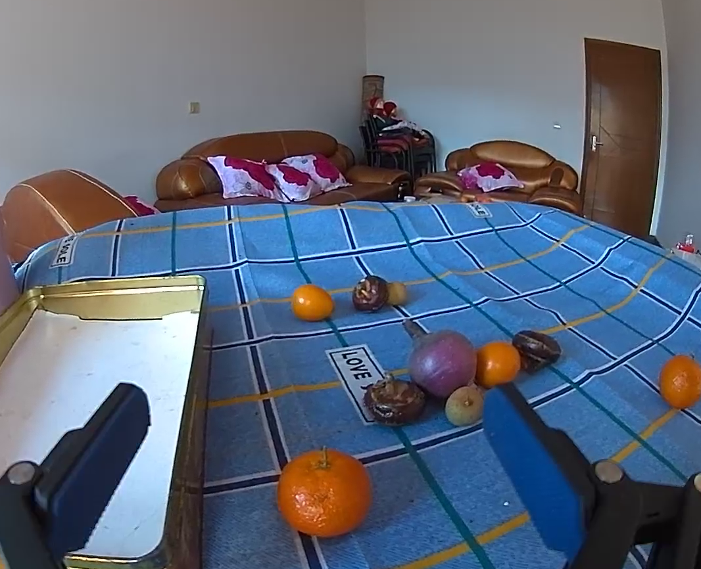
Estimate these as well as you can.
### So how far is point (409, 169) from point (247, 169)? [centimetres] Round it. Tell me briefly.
roughly 201 centimeters

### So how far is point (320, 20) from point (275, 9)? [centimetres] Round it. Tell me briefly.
roughly 68 centimeters

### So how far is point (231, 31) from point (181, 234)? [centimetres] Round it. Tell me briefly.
roughly 313 centimeters

